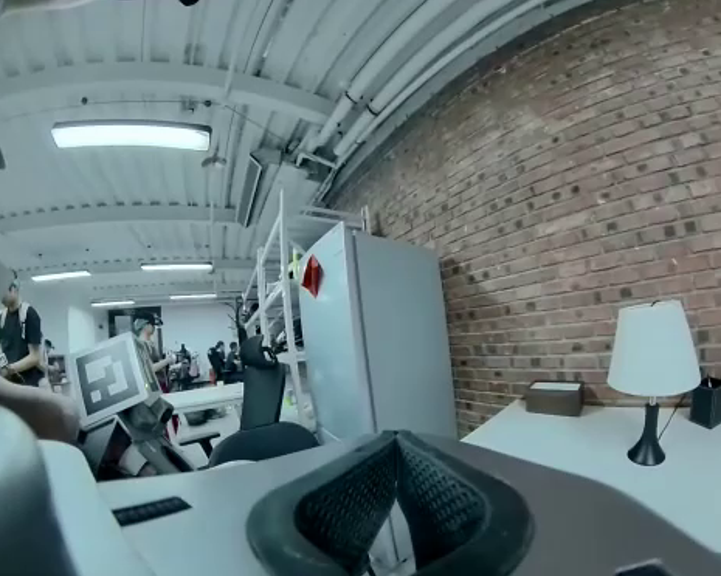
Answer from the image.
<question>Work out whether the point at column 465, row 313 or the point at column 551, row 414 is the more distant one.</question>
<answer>the point at column 465, row 313</answer>
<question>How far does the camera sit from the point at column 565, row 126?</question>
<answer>64.7cm</answer>
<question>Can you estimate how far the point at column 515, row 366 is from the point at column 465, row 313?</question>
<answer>34.8cm</answer>
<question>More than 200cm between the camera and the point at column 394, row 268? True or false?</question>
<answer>false</answer>
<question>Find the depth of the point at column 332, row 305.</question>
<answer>89.7cm</answer>
